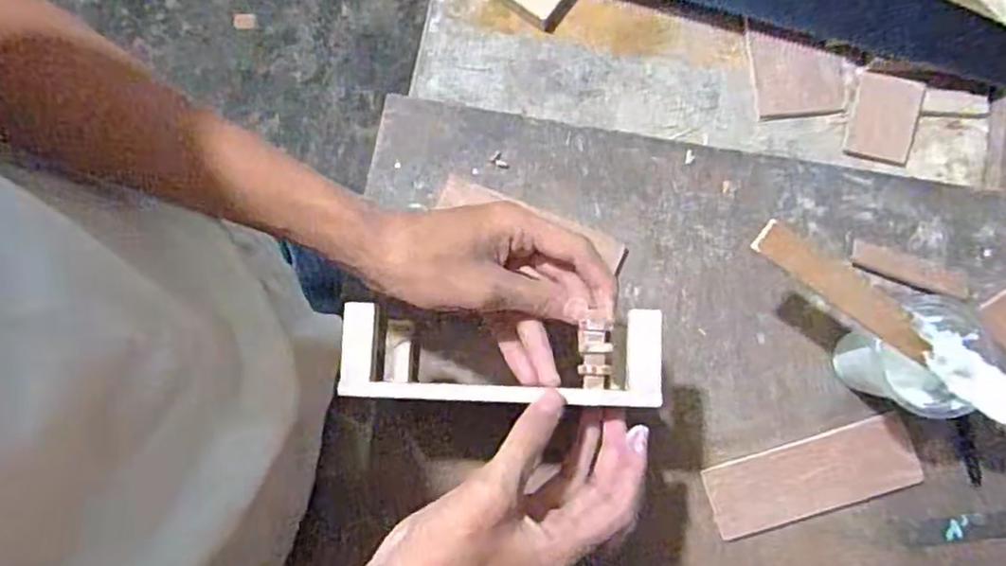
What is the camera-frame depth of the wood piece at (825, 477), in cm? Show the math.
Edge pixels: (711, 508), (913, 444)
Physical size parallel to the image plane ≈ 15.0 cm
Size in the image = √((913 − 711)² + (508 − 444)²) = 212 px
Focal length ≈ 680 px
Depth = focal length × physical size ÷ size in the image = 680 × 15.0 ÷ 212 = 48.1 cm
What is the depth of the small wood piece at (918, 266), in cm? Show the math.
Edge pixels: (852, 251), (970, 290)
Physical size parallel to the image plane ≈ 9.0 cm
Size in the image = √((970 − 852)² + (290 − 251)²) = 124 px
Depth = focal length × physical size ÷ size in the image = 680 × 9.0 ÷ 124 = 49.4 cm
